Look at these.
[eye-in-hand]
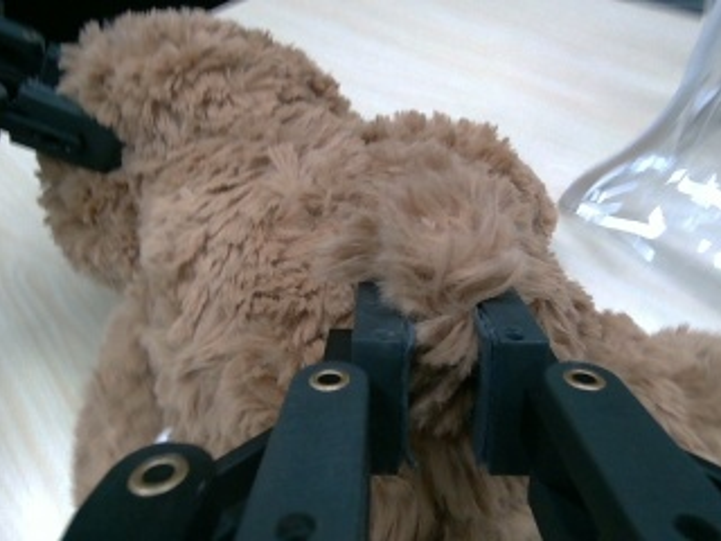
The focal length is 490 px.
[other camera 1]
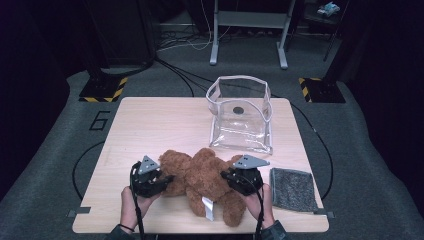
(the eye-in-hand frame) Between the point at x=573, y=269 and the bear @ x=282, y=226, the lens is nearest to the bear @ x=282, y=226.
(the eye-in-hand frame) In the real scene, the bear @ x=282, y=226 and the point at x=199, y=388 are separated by 1.9 inches, point to point.
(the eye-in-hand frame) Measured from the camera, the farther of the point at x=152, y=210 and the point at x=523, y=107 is the point at x=523, y=107.
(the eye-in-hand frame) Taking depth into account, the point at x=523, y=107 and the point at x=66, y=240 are 11.6 inches apart.
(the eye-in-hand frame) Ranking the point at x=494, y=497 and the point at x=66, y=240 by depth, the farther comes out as the point at x=66, y=240.
